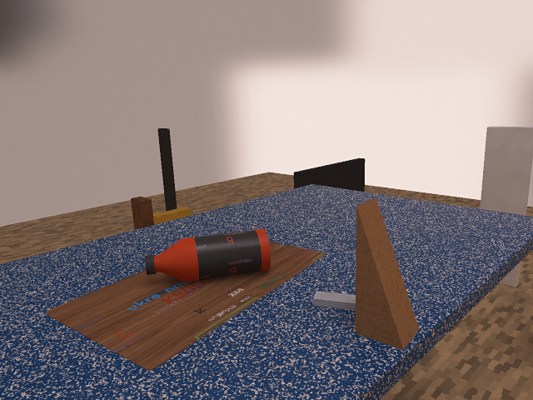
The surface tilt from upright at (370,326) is 0°.
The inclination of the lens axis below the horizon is 14°.
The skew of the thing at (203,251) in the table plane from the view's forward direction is 75°.
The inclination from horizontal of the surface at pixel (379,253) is 69°.
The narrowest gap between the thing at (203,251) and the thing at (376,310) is 18.2 cm.
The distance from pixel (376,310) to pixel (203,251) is 27.5 cm.
